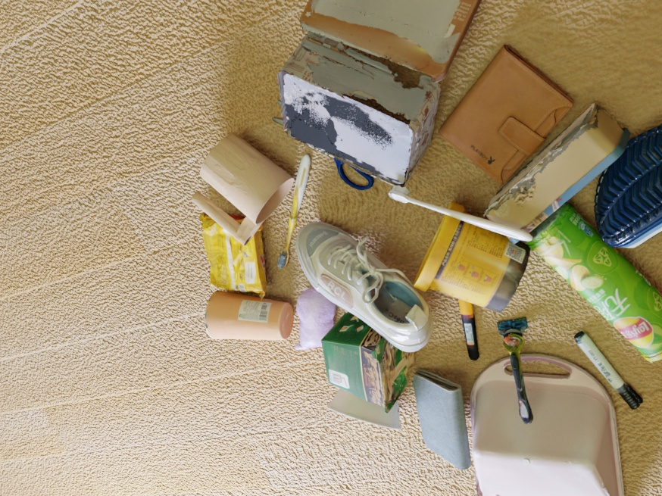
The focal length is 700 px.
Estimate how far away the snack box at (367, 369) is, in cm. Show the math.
Edges: (323, 337), (404, 389)
True span ≈ 14.0 cm
Apparent span = √((404 - 323)² + (389 - 337)²) = 96 px
Depth = focal length × true span / apparent span = 700 × 14.0 / 96 = 102.1 cm
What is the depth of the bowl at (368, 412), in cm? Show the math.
Edges: (328, 404), (399, 418)
True span ≈ 11.2 cm
Apparent span = √((399 - 328)² + (418 - 404)²) = 72 px
Depth = focal length × true span / apparent span = 700 × 11.2 / 72 = 108.9 cm
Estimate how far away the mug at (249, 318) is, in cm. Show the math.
Edges: (205, 315), (294, 316)
True span ≈ 13.9 cm
Apparent span = √((294 - 205)² + (316 - 315)²) = 89 px
Depth = focal length × true span / apparent span = 700 × 13.9 / 89 = 109.3 cm
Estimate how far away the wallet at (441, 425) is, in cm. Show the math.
Edges: (417, 370), (468, 467)
True span ≈ 16.4 cm
Apparent span = √((468 - 417)² + (467 - 370)²) = 110 px
Depth = focal length × true span / apparent span = 700 × 16.4 / 110 = 104.4 cm
